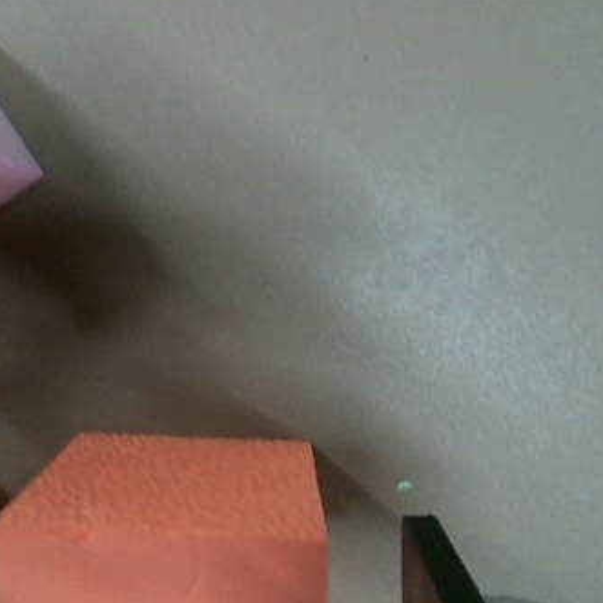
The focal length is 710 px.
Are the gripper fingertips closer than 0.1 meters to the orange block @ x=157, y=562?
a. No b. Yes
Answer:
b.
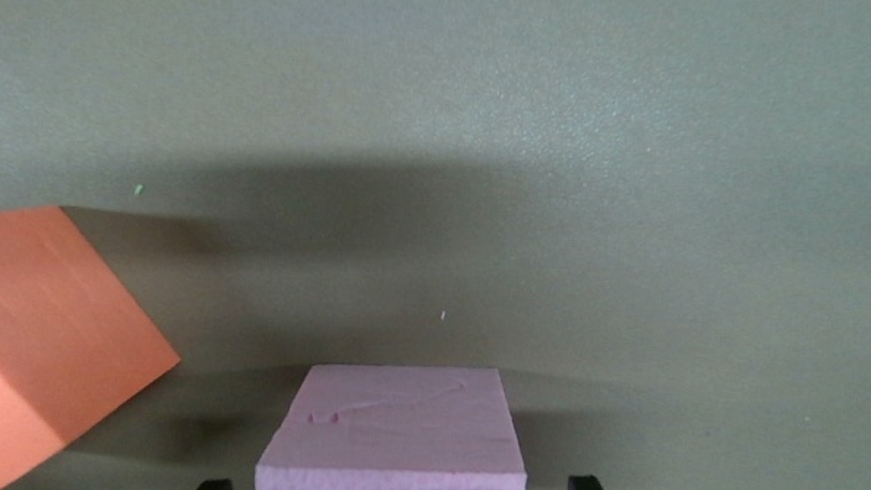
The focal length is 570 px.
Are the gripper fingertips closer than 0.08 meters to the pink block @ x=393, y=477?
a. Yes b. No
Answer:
a.
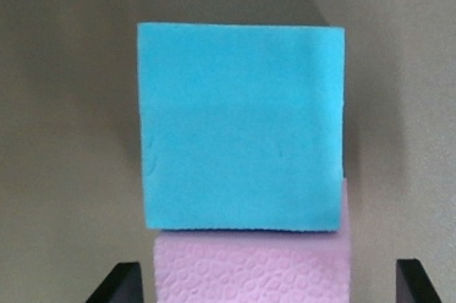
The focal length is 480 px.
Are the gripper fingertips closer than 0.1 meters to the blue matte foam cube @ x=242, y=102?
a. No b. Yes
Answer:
b.
